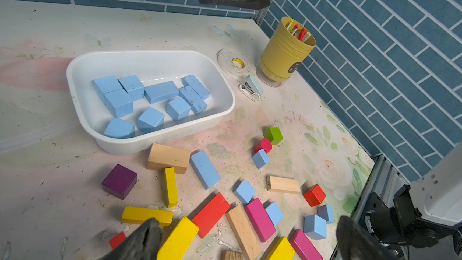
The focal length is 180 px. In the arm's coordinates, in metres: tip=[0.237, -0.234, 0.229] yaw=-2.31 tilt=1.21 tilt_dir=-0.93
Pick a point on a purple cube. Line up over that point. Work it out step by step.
Purple cube: at (119, 181)
Where the gripper would land: (178, 254)
Offset right in the picture ≈ -0.093 m
Offset up in the picture ≈ 0.069 m
Picture right, in the arm's axes = (cos(yaw), sin(yaw)) = (cos(-2.31), sin(-2.31)) = (-0.674, -0.739)
Picture up, in the arm's axes = (-sin(yaw), cos(yaw)) = (0.739, -0.674)
Move = offset right × picture right + offset up × picture up = -0.093 × (-0.674, -0.739) + 0.069 × (0.739, -0.674) = (0.114, 0.022) m
New position = tip + move = (0.237, -0.234) + (0.114, 0.022) = (0.351, -0.212) m
Length of the move = √(0.114² + 0.022²) = 0.116 m
Lined up before moving (within 0.02 m)? 0.116 ≥ 0.02, so no
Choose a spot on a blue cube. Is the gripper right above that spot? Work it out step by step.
Blue cube: at (117, 99)
Where the gripper would land: (178, 254)
Offset right in the picture ≈ -0.142 m
Offset up in the picture ≈ 0.184 m
Picture right, in the arm's axes = (cos(yaw), sin(yaw)) = (cos(-2.31), sin(-2.31)) = (-0.674, -0.739)
Picture up, in the arm's axes = (-sin(yaw), cos(yaw)) = (0.739, -0.674)
Move = offset right × picture right + offset up × picture up = -0.142 × (-0.674, -0.739) + 0.184 × (0.739, -0.674) = (0.232, -0.019) m
New position = tip + move = (0.237, -0.234) + (0.232, -0.019) = (0.469, -0.253) m
Length of the move = √(0.232² + (-0.019)²) = 0.233 m
Lined up (within 0.02 m)? 0.233 ≥ 0.02, so no
